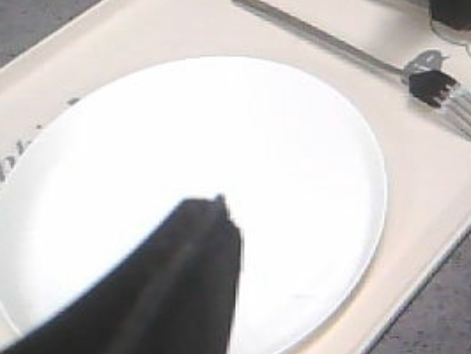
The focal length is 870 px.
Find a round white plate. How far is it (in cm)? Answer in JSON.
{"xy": [252, 131], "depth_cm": 45.2}
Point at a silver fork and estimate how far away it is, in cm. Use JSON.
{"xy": [429, 84], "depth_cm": 45.4}
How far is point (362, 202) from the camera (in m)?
0.41
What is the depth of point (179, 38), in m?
0.51
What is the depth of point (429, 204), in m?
0.42
